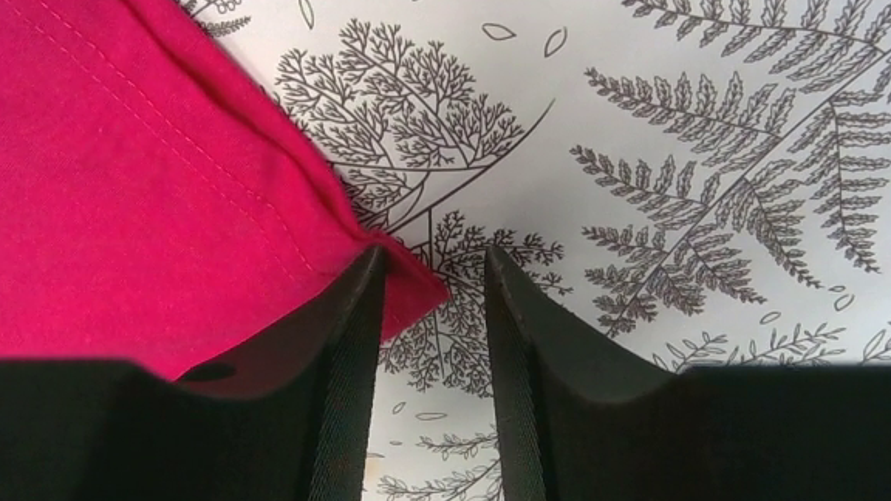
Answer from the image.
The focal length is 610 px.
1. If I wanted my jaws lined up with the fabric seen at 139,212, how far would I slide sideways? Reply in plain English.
Probably 3.0 inches to the left.
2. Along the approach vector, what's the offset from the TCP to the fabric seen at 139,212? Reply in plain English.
Approx. 0.5 inches.
